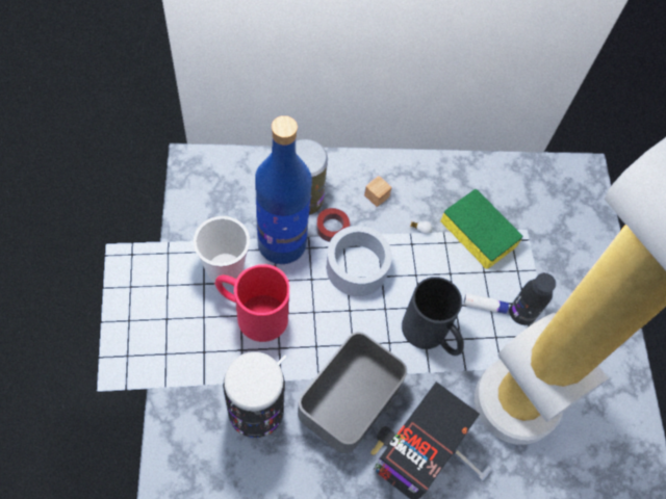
Question: So how far away from us is the sponge at column 481, row 229 in this picture?
A. 444.3cm B. 285.9cm C. 118.5cm D. 184.0cm
Answer: C.

Question: Checking: how far is the spot at pixel column 390, row 327 from my camera right now?
A. 113.8cm B. 174.5cm
Answer: A.

Question: How far off is the mug at column 259, row 297 from whoever took this picture?
A. 165.0cm B. 114.1cm
Answer: B.

Question: How far into the scene is the spot at pixel column 486, row 423, counting from the camera?
A. 229.5cm B. 49.5cm C. 23.0cm D. 106.6cm
Answer: D.

Question: The spot at pixel column 602, row 324 and the spot at pixel column 402, row 331: which is further from the camera?
A. the spot at pixel column 402, row 331 B. the spot at pixel column 602, row 324
Answer: A.

Question: How far does the spot at pixel column 154, row 129 lie from the point of view of this shot?
A. 400.2cm B. 215.5cm C. 743.0cm D. 116.1cm
Answer: B.

Question: nearer the camera? the spot at pixel column 522, row 397 or the spot at pixel column 354, row 293
A. the spot at pixel column 522, row 397 B. the spot at pixel column 354, row 293
Answer: A.

